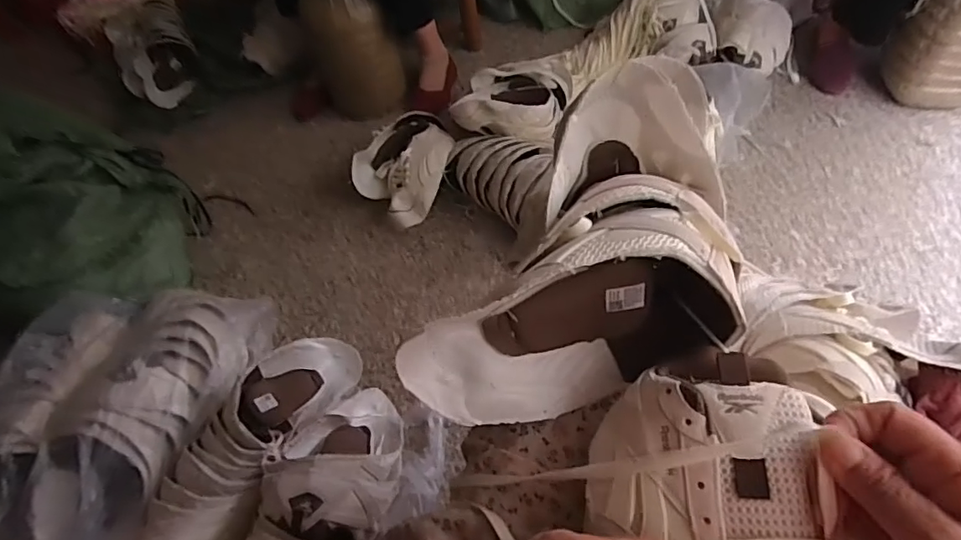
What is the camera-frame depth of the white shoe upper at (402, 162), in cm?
113.7
